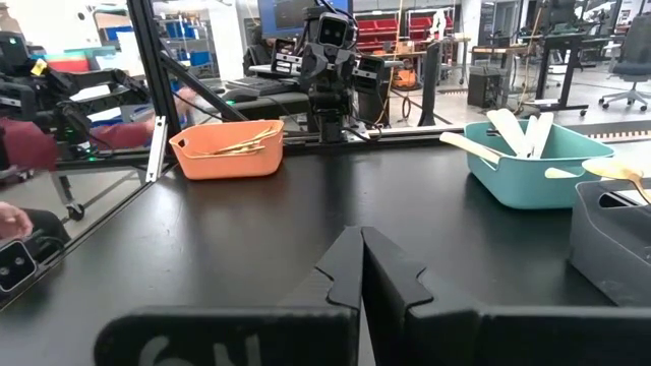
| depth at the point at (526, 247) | 14.6 inches |
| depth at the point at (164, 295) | 12.9 inches |
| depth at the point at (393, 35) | 153.3 inches |
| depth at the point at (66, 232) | 18.0 inches |
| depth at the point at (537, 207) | 17.6 inches |
